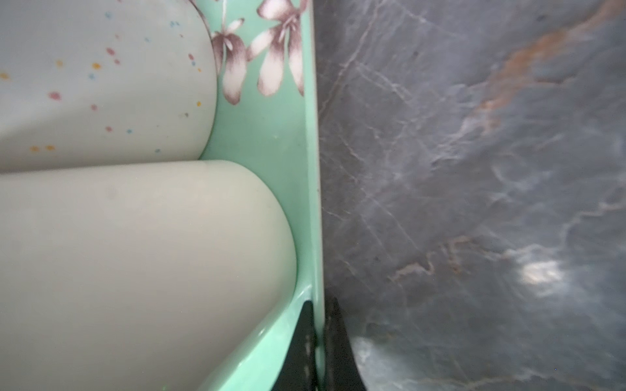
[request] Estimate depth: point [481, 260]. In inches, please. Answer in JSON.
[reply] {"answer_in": 2.8}
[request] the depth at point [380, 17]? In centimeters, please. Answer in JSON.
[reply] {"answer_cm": 7.3}
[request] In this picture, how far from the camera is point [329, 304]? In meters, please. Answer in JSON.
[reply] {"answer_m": 0.092}
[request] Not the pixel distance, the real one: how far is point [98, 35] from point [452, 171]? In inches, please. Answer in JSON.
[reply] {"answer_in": 4.7}
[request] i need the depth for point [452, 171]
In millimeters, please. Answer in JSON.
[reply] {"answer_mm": 71}
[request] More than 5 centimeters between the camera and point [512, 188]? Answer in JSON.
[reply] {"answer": true}
